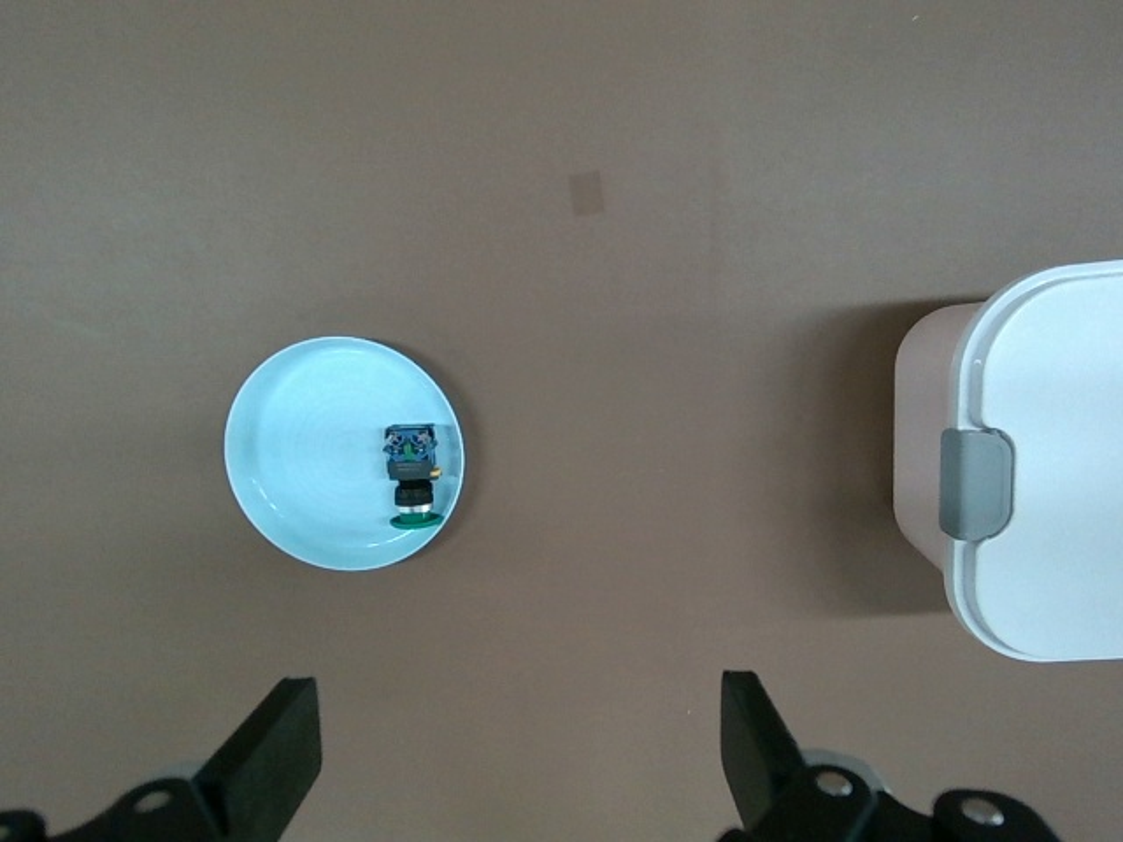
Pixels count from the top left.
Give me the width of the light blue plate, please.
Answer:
Maybe 18.2 centimetres.
